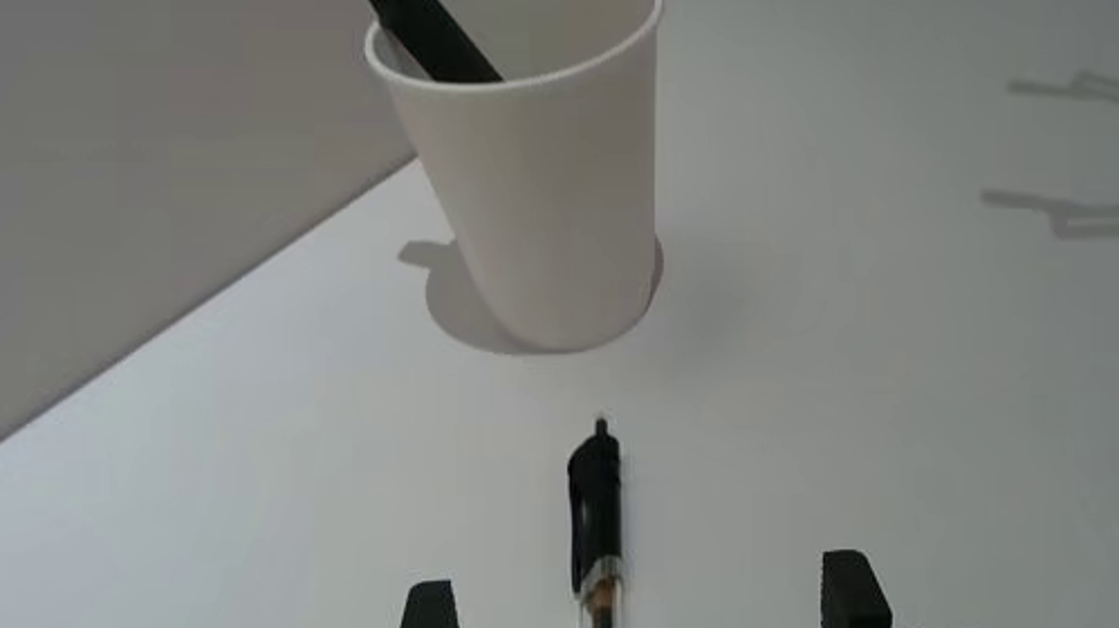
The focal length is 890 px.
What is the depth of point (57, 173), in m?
0.31
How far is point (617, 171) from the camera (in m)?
0.27
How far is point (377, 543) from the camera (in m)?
0.27
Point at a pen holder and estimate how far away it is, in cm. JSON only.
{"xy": [532, 151], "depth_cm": 25.2}
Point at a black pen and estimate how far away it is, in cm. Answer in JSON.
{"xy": [593, 588], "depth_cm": 24.4}
